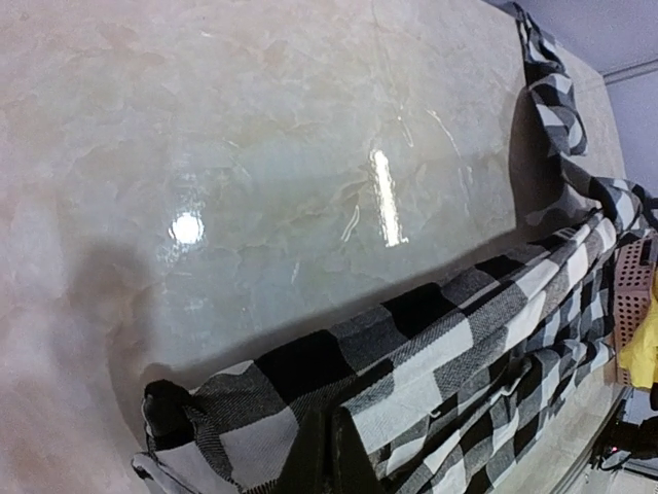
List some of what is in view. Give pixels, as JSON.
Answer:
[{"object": "checked cloth", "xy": [463, 329]}]

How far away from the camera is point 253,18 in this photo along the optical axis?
19.2 centimetres

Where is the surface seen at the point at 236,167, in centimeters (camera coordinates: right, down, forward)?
(-4.9, -4.1, 18.5)

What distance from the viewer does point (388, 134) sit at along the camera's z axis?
0.236 meters

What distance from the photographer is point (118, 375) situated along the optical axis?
0.492 feet

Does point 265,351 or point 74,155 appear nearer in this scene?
point 74,155

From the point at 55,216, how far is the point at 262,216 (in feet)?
0.372

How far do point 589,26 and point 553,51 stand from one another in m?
0.112

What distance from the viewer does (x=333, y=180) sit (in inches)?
8.40

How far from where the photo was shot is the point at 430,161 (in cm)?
25.3

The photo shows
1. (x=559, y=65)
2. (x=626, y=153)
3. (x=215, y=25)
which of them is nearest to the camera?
(x=215, y=25)

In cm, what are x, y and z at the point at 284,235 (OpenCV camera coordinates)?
(-2.4, -0.4, 19.7)

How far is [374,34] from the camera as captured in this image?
236 millimetres

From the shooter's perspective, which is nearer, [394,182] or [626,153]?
[394,182]

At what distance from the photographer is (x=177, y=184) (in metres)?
0.170

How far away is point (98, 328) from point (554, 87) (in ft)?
1.522

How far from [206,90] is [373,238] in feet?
0.452

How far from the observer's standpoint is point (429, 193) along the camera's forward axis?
251 mm
